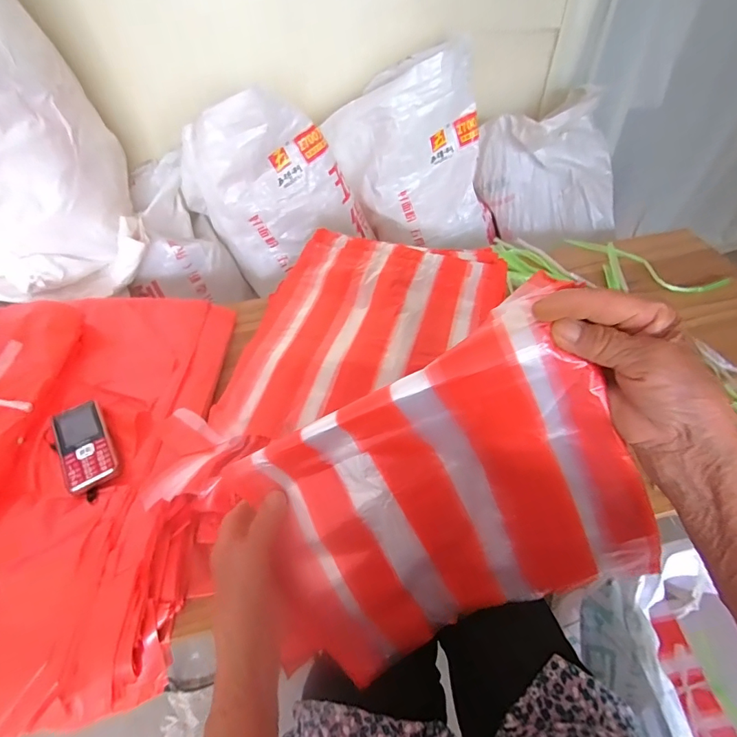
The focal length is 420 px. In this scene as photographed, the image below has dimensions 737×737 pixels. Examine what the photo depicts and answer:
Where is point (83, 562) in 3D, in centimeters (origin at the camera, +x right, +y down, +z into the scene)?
(-28.0, 19.0, 41.5)

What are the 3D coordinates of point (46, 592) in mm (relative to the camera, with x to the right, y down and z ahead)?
(-302, 211, 396)

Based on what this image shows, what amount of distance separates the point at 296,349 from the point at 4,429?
0.35 m

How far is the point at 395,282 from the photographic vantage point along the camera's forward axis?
0.59m

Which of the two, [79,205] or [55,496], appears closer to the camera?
[55,496]

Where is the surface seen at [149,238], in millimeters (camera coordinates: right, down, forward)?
(-387, -229, 745)

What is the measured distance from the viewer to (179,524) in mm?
458

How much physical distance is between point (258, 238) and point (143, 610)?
643mm

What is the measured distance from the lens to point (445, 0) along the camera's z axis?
890 millimetres

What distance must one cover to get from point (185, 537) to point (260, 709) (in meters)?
0.21

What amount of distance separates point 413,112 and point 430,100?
1.43 inches

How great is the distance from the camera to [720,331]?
0.69 metres

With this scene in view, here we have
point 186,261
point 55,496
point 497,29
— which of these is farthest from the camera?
point 497,29

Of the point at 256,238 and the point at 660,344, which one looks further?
the point at 256,238

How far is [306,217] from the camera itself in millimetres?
837

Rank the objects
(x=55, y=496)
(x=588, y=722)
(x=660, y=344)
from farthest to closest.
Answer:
(x=55, y=496) → (x=588, y=722) → (x=660, y=344)

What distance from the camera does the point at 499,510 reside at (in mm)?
355

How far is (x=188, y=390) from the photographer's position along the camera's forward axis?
1.855 feet

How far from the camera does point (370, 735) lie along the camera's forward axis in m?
0.37

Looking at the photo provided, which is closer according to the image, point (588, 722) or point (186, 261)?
point (588, 722)

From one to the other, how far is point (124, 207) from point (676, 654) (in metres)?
1.22

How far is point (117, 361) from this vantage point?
603 millimetres

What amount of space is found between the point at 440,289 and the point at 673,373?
1.311 feet
